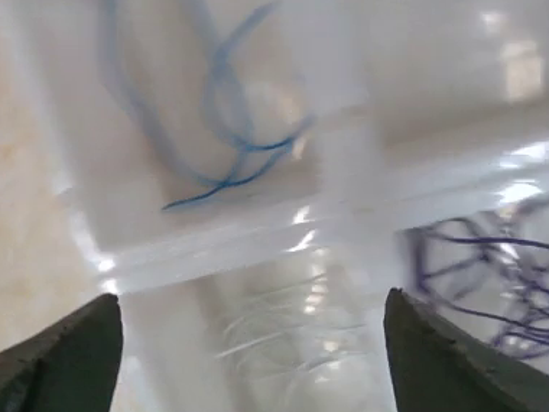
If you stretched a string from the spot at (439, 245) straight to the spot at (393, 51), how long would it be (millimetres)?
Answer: That's roughly 97 millimetres.
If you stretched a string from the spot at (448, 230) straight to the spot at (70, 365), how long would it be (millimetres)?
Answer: That's roughly 215 millimetres.
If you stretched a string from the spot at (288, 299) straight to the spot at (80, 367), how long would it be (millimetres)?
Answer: That's roughly 205 millimetres.
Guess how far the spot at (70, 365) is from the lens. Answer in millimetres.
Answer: Roughly 105 millimetres.
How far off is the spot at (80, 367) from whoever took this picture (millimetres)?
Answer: Depth: 110 millimetres.
